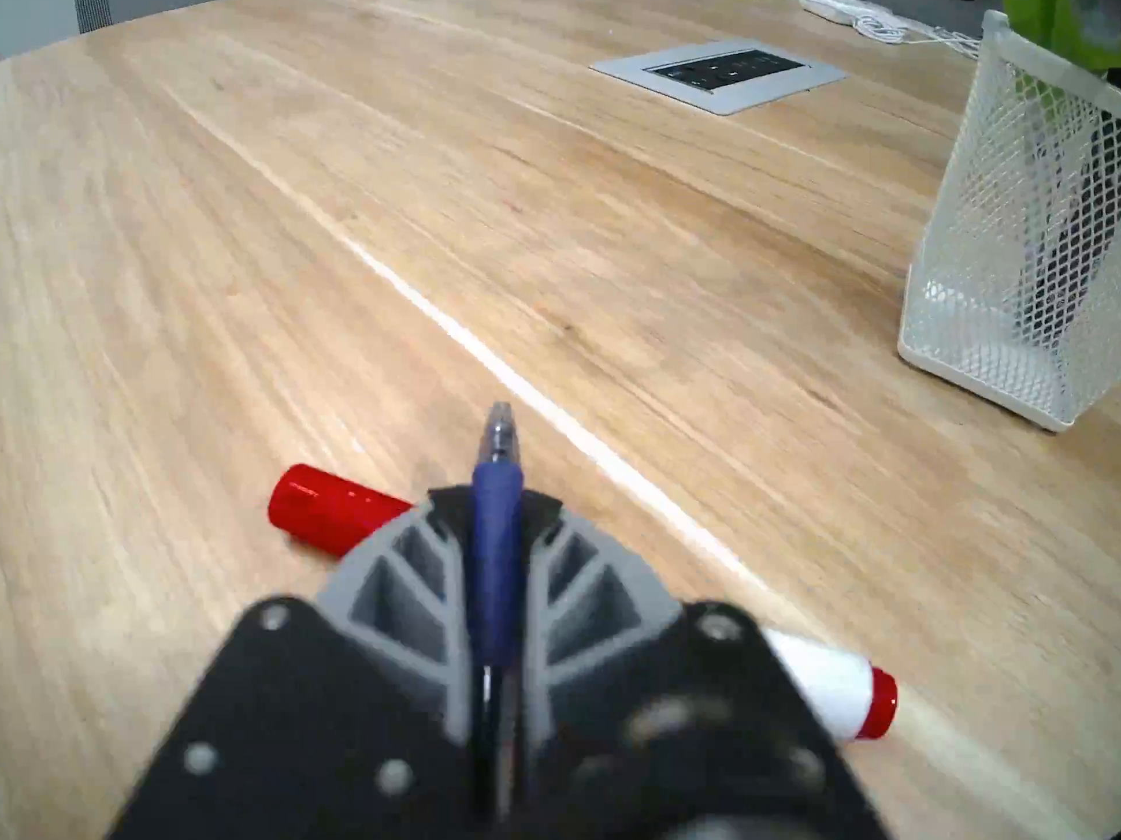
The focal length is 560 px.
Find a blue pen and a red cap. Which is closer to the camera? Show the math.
Blue pen: at (494, 573), depth: about 9.6 cm
Red cap: at (325, 510), depth: about 12.4 cm
Depths: 9.6 < 12.4
Answer: blue pen
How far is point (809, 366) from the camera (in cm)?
18.3
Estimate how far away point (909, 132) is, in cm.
37.4
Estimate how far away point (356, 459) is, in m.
0.148
